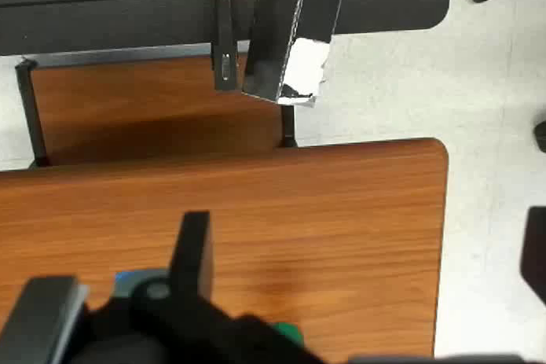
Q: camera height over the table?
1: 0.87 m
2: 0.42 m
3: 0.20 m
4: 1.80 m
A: 2
